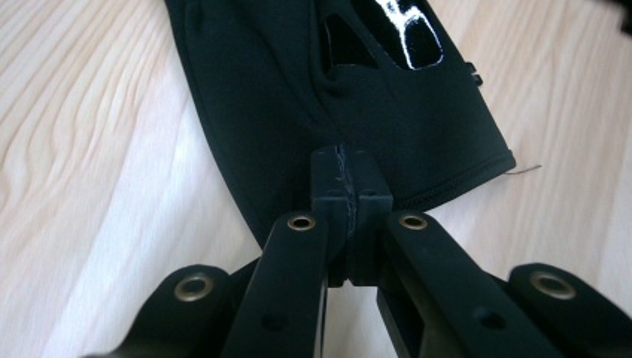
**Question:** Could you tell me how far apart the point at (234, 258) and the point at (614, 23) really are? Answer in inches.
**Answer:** about 7.8 inches

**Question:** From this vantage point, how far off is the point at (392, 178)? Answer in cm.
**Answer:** about 10.5 centimeters

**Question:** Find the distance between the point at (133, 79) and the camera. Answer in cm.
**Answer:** about 12.2 centimeters

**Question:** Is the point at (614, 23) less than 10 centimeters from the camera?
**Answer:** nope

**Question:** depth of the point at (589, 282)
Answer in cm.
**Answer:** about 11.4 centimeters

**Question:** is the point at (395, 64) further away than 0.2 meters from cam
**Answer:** nope

